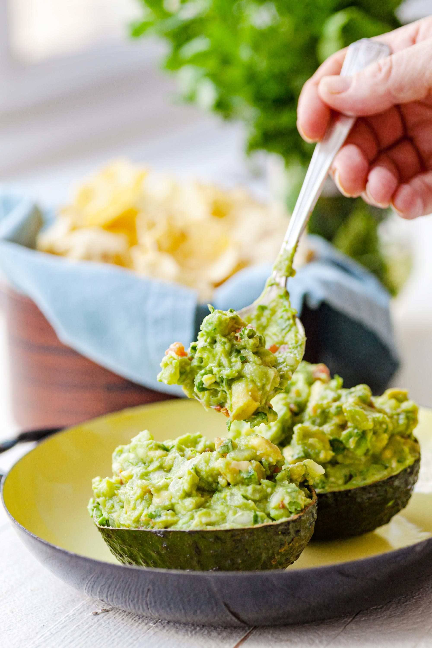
Please tell me the depth of the bowl of chips at (x=142, y=247) as seen from the camera. -> 30.8 inches
Could you tell me how far apart the bowl of chips at (x=142, y=247) and the silver spoon at (x=316, y=181) really are? -> 9.6 inches
How far into the scene is the silver spoon, counting from the camera? -> 22.1 inches
Identify the one closer to the camera: point (x=407, y=430) or the avocado half shell at (x=215, y=544). -> The avocado half shell at (x=215, y=544)
How far back from the lens is point (x=151, y=231)? -> 30.6 inches
need distance point (x=407, y=430) to the avocado half shell at (x=215, y=544) -> 4.8 inches
